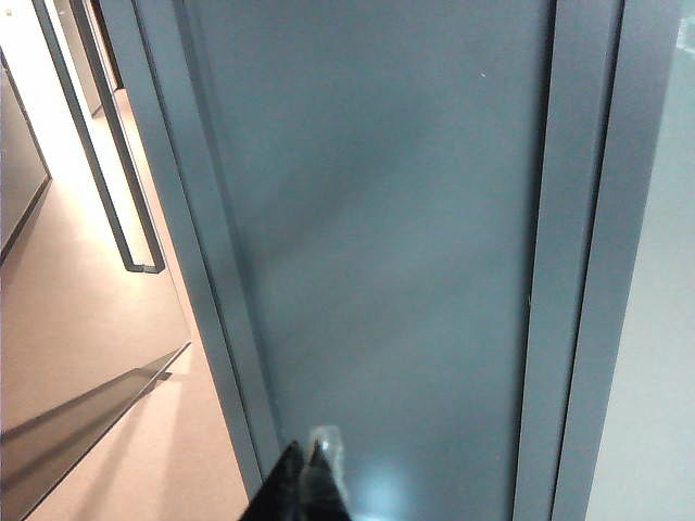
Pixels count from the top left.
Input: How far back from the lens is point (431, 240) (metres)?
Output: 0.317 m
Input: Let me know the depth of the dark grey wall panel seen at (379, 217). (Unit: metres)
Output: 0.320 m
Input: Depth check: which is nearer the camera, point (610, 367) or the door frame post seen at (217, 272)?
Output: Point (610, 367)
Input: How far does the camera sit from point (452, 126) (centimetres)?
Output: 28.1 cm
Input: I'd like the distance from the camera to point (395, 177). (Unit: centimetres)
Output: 30.5 cm
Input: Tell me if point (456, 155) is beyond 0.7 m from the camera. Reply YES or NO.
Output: NO
